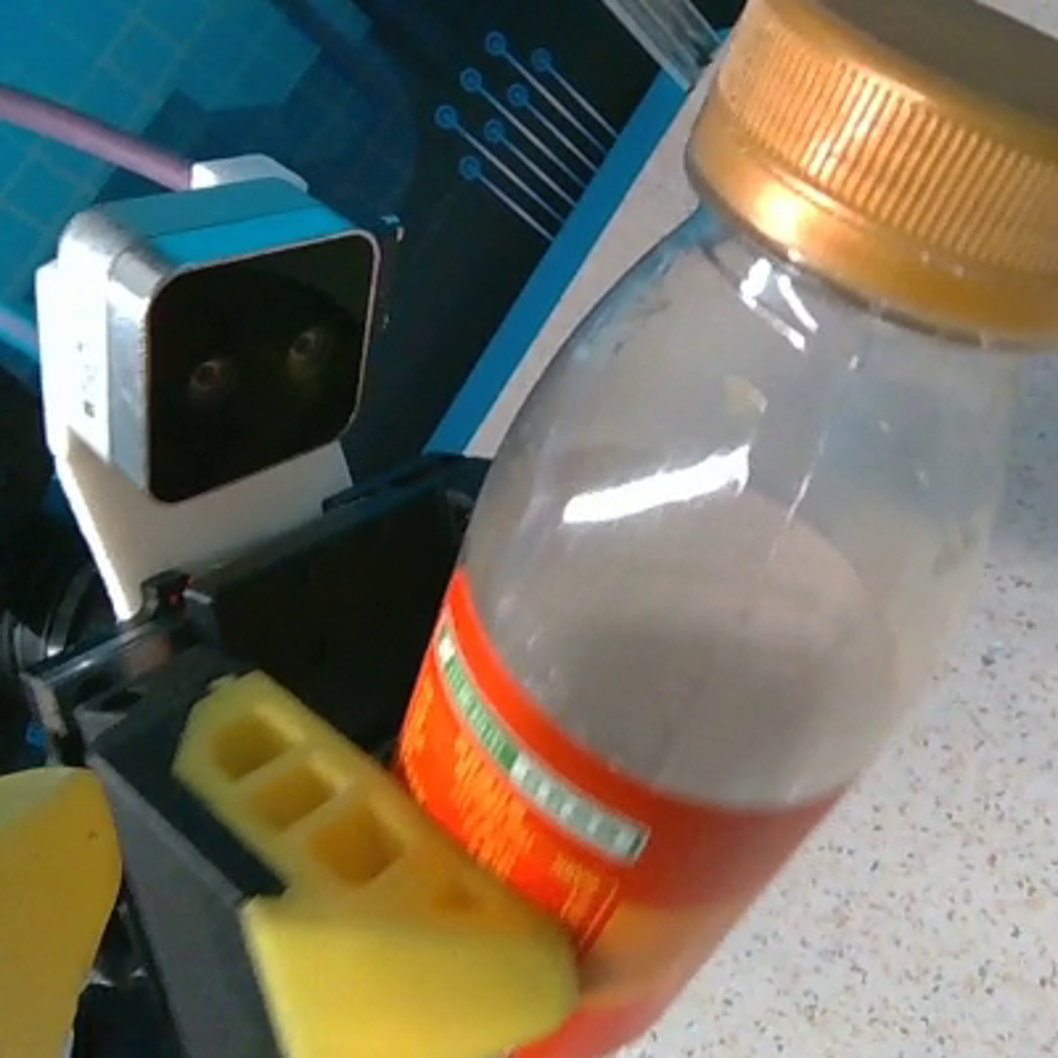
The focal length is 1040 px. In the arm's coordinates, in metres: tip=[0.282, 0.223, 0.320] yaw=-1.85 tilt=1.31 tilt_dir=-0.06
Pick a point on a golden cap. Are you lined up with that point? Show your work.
Golden cap: pixel (940, 133)
Going straight down, the gripper lands: right of the picture
Offset right in the picture: about 0.051 m, after correcting for the viewing angle (in raw pixels, the point is left of the landing spot)
Offset up in the picture: about 0.028 m
Picture right, in the arm's axes = (cos(yaw), sin(yaw)) = (cos(-1.85), sin(-1.85)) = (-0.276, -0.961)
Picture up, in the arm's axes = (-sin(yaw), cos(yaw)) = (0.961, -0.276)
Move = offset right * picture right + offset up * picture up = 0.051 * (-0.276, -0.961) + 0.028 * (0.961, -0.276) = (0.013, -0.057) m
Goal = tip + move = (0.282, 0.223) + (0.013, -0.057) = (0.295, 0.166) m
Length of the move = sqrt(0.013^2 + (-0.057)^2) = 0.058 m
Lined up (within 0.02 m)? 0.058 >= 0.02, so no
